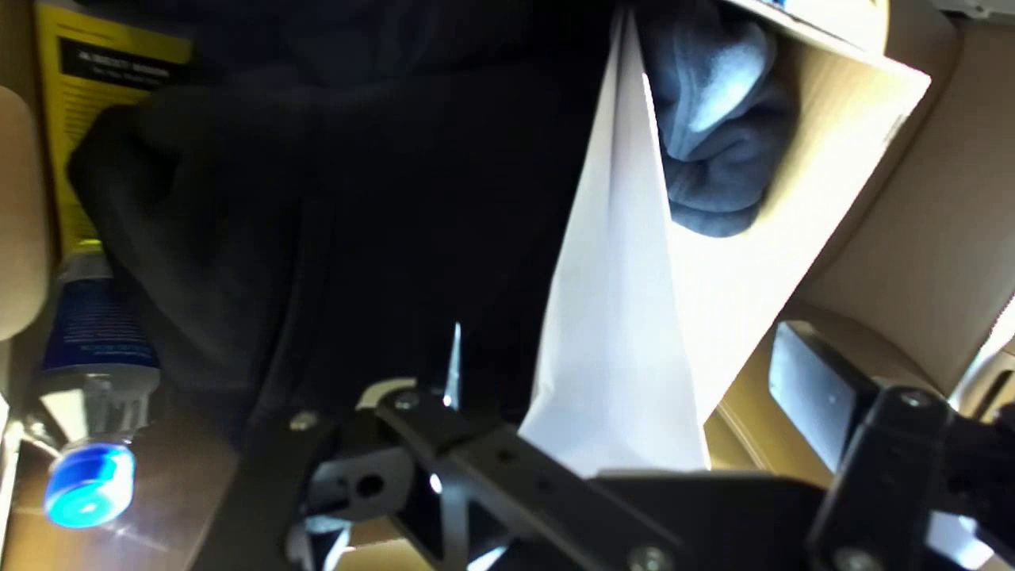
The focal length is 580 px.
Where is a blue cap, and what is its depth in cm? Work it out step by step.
Position in the image: (91, 486)
Opposite edges: (89, 443), (89, 527)
Span in the image = 527 - 443 = 84 px
Real span ≈ 3.8 cm
Distance from the camera = focal length · real span / span in the image = 580 · 3.8 / 84 = 26.2 cm
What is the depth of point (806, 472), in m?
0.637
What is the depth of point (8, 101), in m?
0.223
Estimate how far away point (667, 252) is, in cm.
21.8
